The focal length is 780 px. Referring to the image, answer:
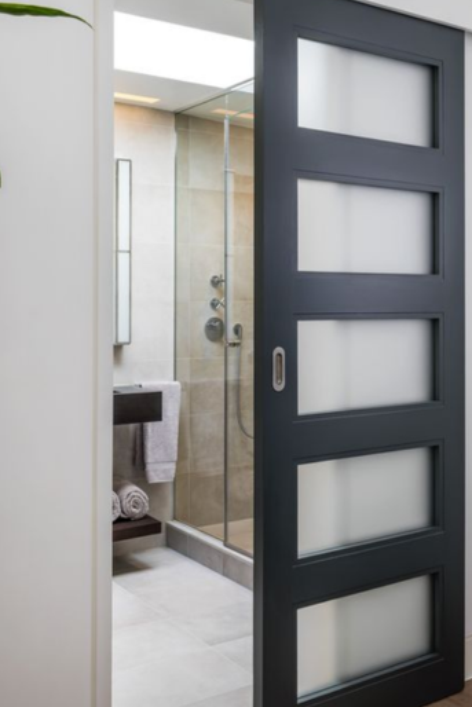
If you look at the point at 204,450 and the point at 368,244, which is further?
the point at 204,450

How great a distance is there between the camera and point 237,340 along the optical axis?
158 inches

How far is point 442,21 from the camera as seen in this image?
2.63 m

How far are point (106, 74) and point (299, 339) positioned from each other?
94 cm

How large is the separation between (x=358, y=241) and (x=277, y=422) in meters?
0.68

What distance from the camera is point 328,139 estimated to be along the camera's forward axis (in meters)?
2.39

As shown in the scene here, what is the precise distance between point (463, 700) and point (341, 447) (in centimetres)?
105

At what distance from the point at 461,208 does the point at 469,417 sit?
76cm

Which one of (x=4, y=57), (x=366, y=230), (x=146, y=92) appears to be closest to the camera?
(x=4, y=57)

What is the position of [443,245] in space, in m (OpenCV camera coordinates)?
(0.73, -0.38, 2.72)

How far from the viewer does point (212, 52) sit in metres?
3.73

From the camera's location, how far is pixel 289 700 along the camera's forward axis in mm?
2353

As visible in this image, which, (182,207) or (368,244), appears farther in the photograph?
(182,207)

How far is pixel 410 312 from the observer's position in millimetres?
2621

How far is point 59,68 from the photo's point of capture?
6.31ft

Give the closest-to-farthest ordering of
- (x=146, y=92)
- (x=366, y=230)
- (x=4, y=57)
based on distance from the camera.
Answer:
(x=4, y=57) < (x=366, y=230) < (x=146, y=92)

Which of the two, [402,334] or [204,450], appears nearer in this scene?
[402,334]

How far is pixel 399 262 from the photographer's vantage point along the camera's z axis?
264 centimetres

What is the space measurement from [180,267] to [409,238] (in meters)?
1.86

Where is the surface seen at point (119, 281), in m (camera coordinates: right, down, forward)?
(-0.62, -0.38, 4.11)

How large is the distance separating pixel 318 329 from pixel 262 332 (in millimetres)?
239

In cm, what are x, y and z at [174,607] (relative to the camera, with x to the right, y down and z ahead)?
(-28, 116, 358)

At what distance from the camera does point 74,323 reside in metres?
1.97
